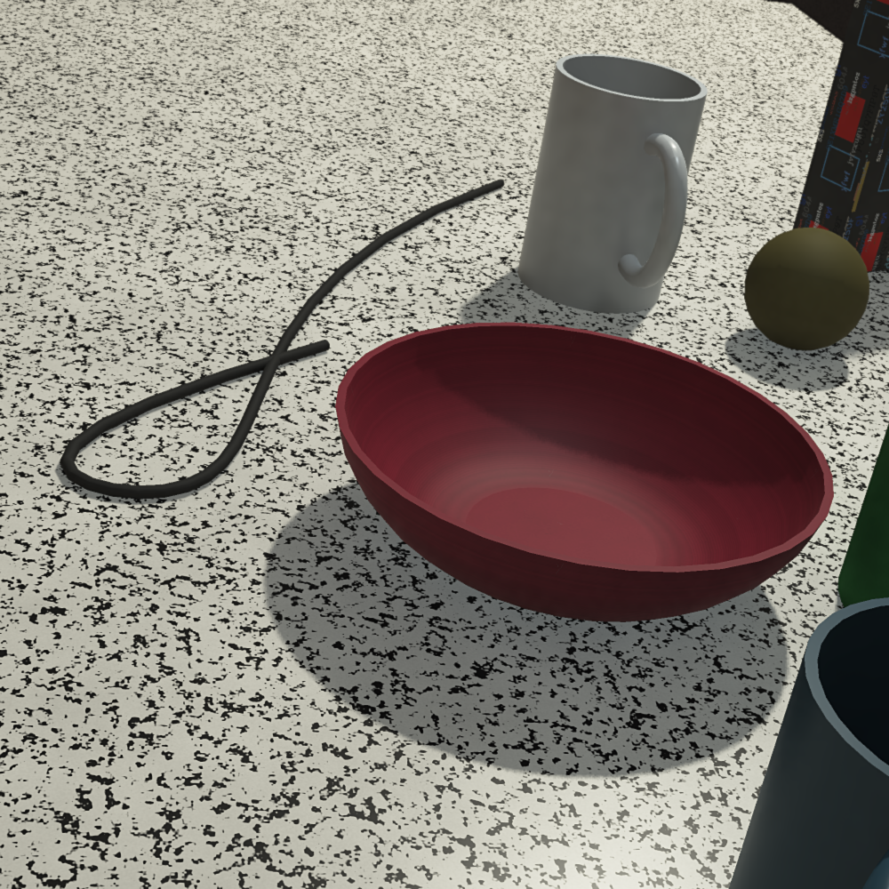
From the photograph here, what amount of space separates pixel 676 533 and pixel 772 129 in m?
0.580

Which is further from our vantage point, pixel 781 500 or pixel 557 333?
pixel 557 333

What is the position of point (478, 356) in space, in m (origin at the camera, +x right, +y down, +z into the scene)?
(0.013, -0.033, 0.585)

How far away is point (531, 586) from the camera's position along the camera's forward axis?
460 millimetres

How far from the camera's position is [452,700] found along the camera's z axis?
18.08 inches

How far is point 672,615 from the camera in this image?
479 millimetres

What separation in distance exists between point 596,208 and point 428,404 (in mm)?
183

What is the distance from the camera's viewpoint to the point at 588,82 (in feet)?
2.444

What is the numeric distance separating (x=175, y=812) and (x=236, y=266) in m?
0.363

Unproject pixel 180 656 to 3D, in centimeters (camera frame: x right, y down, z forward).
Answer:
(-7.8, 6.2, 45.8)

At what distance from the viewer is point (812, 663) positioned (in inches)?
14.01

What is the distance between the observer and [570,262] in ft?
2.378

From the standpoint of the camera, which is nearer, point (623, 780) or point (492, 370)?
point (623, 780)

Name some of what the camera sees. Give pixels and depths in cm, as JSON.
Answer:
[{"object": "mug", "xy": [611, 182], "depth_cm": 70.3}, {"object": "bowl", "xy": [580, 468], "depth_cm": 58.2}]

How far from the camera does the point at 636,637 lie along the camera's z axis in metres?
0.502

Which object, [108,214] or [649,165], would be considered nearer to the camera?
[649,165]

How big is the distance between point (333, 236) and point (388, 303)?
7.8 centimetres

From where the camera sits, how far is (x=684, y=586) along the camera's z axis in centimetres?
45.7
